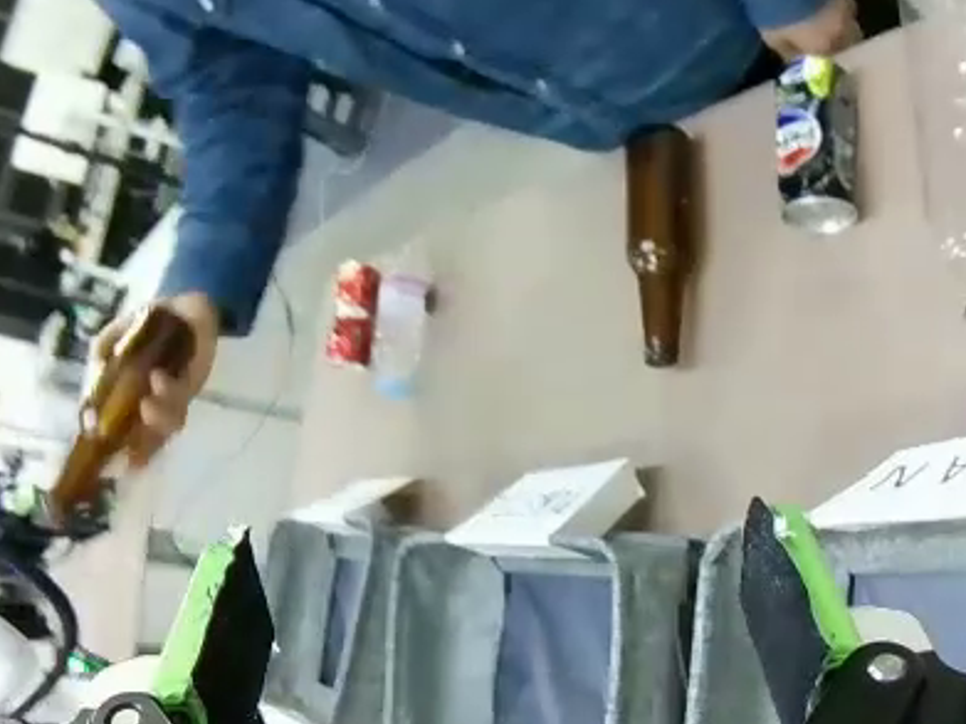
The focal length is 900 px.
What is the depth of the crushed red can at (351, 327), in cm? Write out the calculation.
Physical size ≈ 12.9 cm
Edges: (347, 365), (359, 262)
Size in pixels = √((359 − 347)² + (365 − 262)²) = 104 px
Distance = focal length × physical size ÷ size in pixels = 900 × 12.9 ÷ 104 = 111.6 cm
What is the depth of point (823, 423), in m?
0.550
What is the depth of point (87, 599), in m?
2.194
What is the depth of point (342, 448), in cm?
112.3
